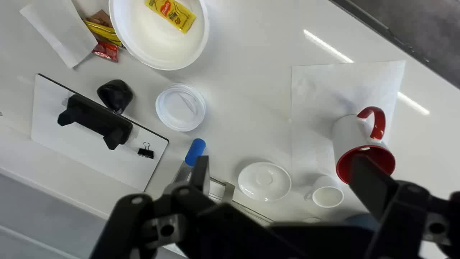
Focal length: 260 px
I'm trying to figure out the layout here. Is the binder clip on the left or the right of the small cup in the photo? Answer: left
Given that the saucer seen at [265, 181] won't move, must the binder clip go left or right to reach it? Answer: right
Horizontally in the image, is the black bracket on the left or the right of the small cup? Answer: left
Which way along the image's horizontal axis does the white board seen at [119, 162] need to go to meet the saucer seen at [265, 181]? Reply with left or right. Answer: right
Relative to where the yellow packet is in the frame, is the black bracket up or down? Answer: down
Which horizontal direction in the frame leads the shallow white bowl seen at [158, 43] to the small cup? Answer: right
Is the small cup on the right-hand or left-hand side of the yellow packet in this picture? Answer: right
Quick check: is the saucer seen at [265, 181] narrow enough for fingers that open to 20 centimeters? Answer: Yep.
